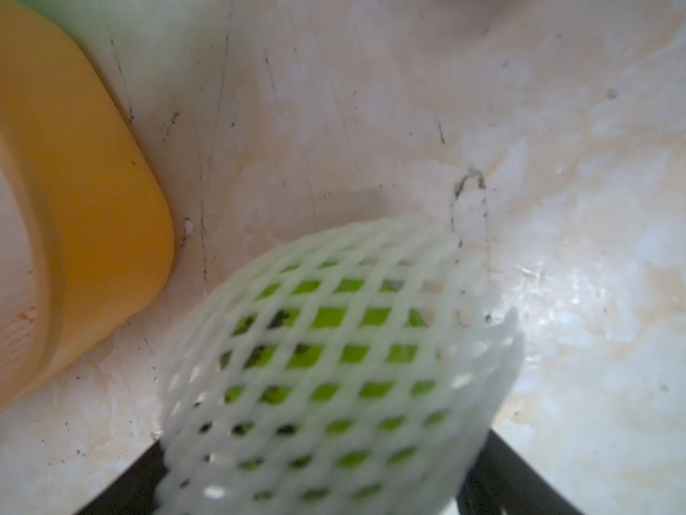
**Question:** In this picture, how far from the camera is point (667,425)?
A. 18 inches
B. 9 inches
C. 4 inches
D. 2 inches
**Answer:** C

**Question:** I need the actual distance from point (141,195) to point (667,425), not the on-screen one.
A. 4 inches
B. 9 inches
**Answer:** B

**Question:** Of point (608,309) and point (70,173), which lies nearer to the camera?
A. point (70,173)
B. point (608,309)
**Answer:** A

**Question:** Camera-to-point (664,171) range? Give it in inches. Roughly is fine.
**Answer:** 4 inches

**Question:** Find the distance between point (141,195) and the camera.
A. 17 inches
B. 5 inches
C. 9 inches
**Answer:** B

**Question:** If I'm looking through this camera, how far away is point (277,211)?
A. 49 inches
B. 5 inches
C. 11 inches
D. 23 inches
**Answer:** B

